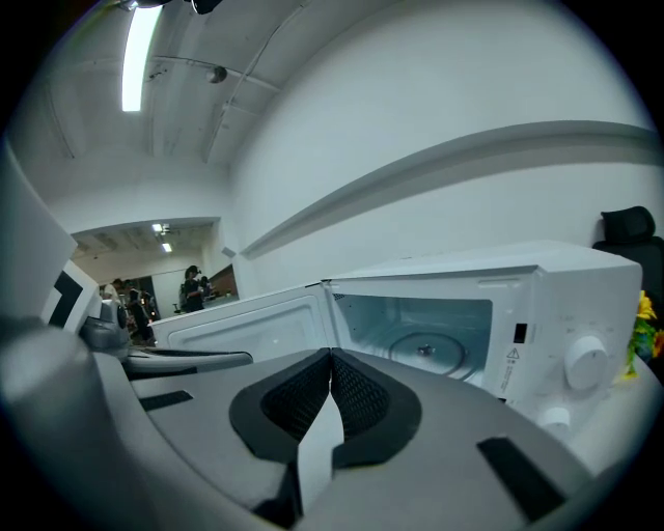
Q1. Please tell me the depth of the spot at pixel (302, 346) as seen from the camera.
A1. ~31.2 centimetres

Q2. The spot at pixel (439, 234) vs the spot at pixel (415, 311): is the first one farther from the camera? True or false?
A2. True

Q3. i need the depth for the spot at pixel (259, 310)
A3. ~26.6 centimetres

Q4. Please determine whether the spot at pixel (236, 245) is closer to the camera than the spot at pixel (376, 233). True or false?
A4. False

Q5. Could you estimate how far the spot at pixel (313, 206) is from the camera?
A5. ~115.6 centimetres

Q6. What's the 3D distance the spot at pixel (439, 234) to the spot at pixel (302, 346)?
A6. ~86.9 centimetres

